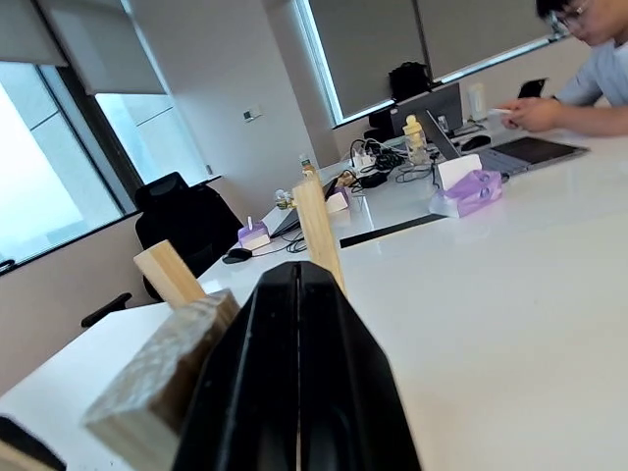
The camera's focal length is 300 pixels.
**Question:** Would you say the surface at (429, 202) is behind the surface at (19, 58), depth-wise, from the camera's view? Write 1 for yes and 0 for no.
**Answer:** 0

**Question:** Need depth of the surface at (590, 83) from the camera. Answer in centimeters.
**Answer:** About 93.8 centimetres.

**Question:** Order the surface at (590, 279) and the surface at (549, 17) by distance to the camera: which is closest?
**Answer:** The surface at (590, 279).

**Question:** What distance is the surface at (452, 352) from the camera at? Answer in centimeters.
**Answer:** About 34.0 centimetres.

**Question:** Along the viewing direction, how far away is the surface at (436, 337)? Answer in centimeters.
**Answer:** About 37.0 centimetres.

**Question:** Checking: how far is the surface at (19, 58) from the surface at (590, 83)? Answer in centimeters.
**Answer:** About 247.9 centimetres.

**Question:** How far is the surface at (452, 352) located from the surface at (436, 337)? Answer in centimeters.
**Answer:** About 3.2 centimetres.

